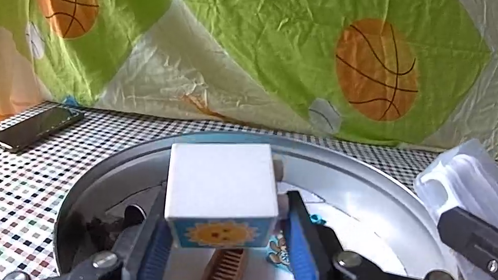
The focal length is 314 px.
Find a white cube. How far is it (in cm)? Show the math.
Location: (221, 186)
Endpoints: (166, 195), (277, 195)
Size in pixels = 277 - 166 = 111 px
True size: about 3.8 cm
Distance from the camera = focal length * true size / size in pixels = 314 * 3.8 / 111 = 10.7 cm
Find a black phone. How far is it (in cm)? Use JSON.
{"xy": [37, 127], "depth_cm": 40.4}
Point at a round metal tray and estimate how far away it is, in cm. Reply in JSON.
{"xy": [365, 181], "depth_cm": 27.0}
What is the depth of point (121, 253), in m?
0.081
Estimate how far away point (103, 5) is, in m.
0.444
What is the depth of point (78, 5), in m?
0.440
